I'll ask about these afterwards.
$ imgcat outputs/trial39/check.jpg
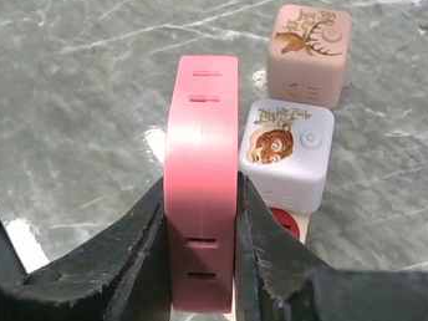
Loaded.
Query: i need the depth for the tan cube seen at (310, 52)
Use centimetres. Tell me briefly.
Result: About 34.5 centimeters from the camera.
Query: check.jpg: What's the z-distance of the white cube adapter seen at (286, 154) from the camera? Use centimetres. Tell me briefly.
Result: I'd estimate 31.0 centimeters.
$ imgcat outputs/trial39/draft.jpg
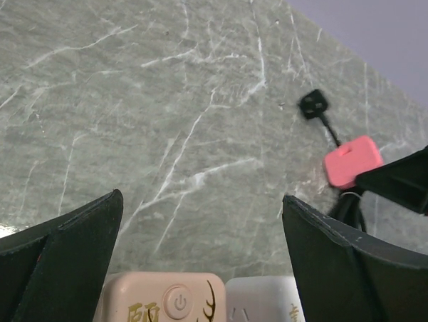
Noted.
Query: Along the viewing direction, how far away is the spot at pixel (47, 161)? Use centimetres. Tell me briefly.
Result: About 20.3 centimeters from the camera.
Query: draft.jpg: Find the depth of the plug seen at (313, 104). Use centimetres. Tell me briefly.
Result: 41.1 centimeters, roughly.
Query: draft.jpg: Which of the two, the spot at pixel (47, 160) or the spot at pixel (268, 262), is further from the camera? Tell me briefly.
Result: It's the spot at pixel (268, 262).
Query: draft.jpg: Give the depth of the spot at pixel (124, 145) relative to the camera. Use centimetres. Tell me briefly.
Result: 24.1 centimeters or so.
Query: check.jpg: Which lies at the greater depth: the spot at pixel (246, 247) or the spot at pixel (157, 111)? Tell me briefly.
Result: Farther: the spot at pixel (157, 111)
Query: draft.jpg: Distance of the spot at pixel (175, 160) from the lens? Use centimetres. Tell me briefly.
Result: The depth is 26.2 centimeters.
